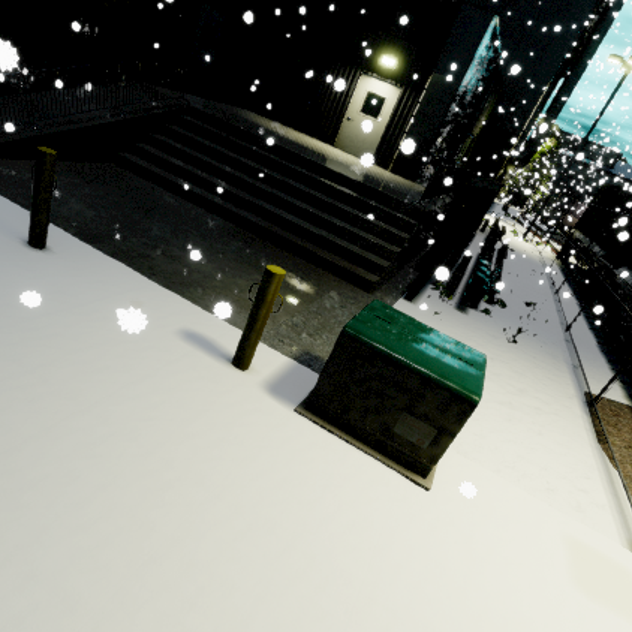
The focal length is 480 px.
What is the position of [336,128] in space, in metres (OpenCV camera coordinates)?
(0.63, -6.60, 18.07)

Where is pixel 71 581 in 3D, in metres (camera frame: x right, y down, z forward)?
(-1.37, 1.49, 2.43)

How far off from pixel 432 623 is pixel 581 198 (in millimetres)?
75451

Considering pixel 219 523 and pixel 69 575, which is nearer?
pixel 69 575

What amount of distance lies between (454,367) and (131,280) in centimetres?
400

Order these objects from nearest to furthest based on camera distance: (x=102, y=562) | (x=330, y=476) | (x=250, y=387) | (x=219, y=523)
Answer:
(x=102, y=562)
(x=219, y=523)
(x=330, y=476)
(x=250, y=387)

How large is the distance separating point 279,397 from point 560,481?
377 cm

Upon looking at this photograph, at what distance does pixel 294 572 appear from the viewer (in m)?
3.09

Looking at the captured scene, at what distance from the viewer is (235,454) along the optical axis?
12.7ft

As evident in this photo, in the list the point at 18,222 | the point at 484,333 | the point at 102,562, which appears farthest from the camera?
the point at 484,333

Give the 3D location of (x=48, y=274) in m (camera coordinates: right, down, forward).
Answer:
(-3.05, -0.46, 5.28)

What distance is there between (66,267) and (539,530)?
19.3 ft

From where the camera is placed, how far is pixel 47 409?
348 cm

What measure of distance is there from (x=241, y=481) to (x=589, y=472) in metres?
5.21

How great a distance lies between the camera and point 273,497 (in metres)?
3.60

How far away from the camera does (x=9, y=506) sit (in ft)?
8.74

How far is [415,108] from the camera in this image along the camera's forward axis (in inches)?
672

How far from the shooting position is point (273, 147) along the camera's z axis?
39.9 feet

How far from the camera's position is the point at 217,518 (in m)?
3.22

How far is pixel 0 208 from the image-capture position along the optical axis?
6.36 meters

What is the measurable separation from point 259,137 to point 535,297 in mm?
10193

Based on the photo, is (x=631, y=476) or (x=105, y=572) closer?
(x=105, y=572)

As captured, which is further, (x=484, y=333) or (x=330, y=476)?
(x=484, y=333)
